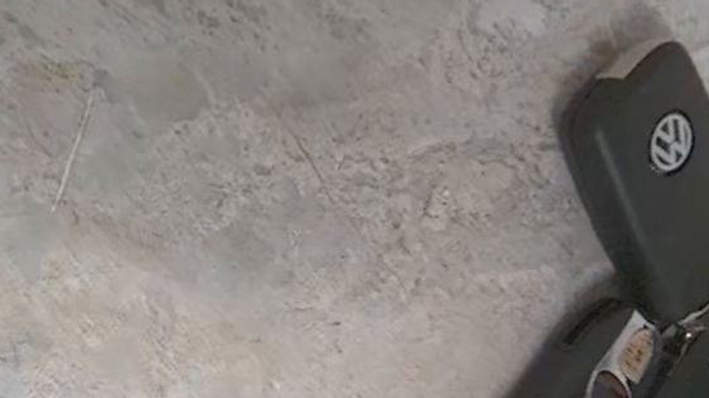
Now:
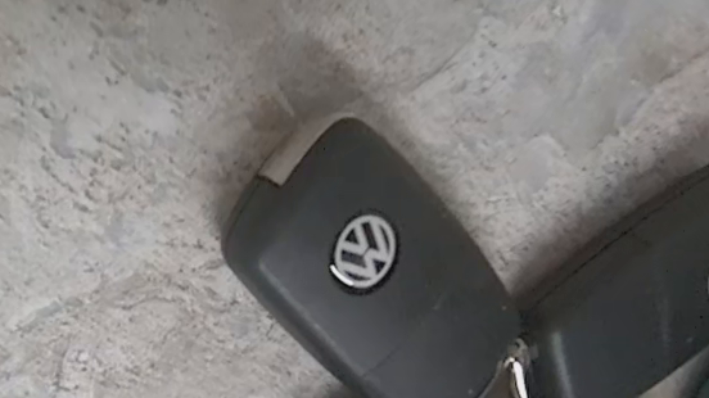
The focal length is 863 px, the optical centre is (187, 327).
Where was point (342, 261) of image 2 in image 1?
[655, 144]
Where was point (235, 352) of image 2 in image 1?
[541, 223]
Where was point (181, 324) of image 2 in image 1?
[512, 188]
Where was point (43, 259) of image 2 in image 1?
[440, 107]
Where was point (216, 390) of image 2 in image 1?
[522, 252]
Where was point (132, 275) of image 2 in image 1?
[491, 137]
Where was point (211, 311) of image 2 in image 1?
[533, 184]
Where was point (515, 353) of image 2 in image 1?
out of view
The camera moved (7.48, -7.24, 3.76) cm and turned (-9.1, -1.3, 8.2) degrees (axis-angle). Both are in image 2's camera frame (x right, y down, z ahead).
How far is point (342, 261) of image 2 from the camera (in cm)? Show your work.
In image 1: (655, 144)
Lens distortion: small, but non-square pixels can throw off triangulation
Depth by eye ~ 14.4 cm
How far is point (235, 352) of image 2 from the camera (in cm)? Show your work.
In image 1: (541, 223)
Lens distortion: small
Without the rotation = (541, 223) rotated by (9.1, 1.3, -8.2) degrees = (548, 25)
Parallax in y = 25 - 352 = -327 px
Pixels from centre = 25 - 327 = -302 px
Depth = (focal length * move down - pixels from centre * move ahead) / parallax = (863 * (-7.24) - (-302) * 3.76) / (-327) = (-6248.12 - (-1135.52)) / (-327) = -5112.6 / (-327) = 15.6 cm
